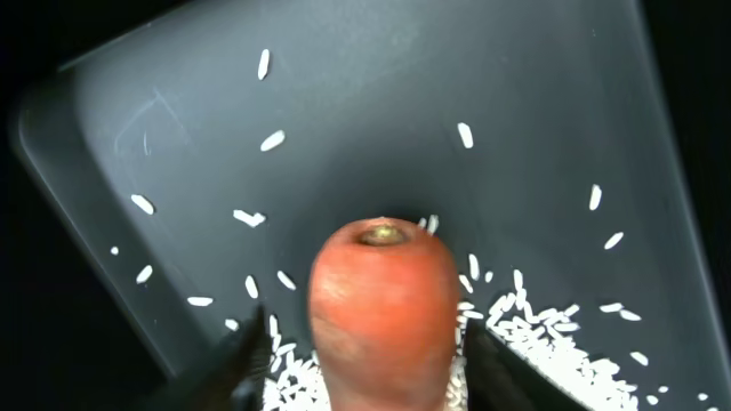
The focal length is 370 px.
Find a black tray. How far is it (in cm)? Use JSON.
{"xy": [149, 123], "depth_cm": 10.0}
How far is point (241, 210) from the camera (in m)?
0.106
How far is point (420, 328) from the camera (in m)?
0.082
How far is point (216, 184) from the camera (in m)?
0.104
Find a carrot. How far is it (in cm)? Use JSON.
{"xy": [384, 287], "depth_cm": 8.0}
